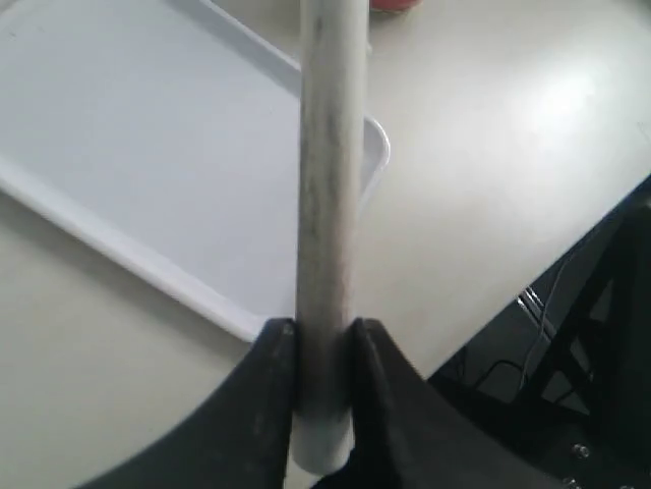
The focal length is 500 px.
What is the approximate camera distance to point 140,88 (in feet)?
1.121

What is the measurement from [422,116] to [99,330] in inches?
11.25

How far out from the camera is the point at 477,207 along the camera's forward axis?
400mm

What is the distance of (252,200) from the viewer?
1.117ft

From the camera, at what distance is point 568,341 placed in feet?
1.659

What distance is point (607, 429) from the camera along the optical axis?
17.23 inches

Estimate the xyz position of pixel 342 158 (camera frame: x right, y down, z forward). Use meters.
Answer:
(0.004, -0.013, 0.105)

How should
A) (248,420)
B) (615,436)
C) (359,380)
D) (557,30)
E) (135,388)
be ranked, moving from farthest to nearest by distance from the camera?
(557,30), (615,436), (135,388), (359,380), (248,420)

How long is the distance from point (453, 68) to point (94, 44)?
0.287 meters

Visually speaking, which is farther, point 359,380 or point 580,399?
point 580,399

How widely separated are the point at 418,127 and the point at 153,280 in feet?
0.779

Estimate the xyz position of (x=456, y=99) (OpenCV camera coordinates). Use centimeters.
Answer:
(11.4, -10.5, 43.1)

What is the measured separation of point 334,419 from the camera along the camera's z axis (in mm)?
109

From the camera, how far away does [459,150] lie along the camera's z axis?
16.29 inches

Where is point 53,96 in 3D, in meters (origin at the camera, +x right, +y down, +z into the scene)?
(-0.172, -0.080, 0.321)

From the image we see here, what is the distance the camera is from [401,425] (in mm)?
75

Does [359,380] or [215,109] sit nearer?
[359,380]

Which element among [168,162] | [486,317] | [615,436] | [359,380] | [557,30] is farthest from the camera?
[557,30]

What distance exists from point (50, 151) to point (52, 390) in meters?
0.141

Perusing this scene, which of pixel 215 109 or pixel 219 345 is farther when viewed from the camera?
pixel 215 109

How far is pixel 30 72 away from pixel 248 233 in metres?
0.171

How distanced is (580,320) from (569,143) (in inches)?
6.81

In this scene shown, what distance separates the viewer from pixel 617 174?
0.463 m
